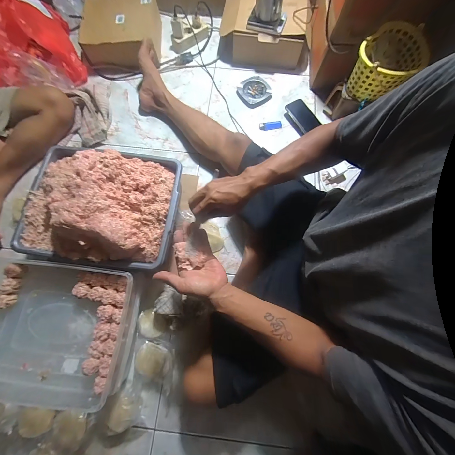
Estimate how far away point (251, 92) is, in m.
0.77
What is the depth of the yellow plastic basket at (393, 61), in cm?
59.8
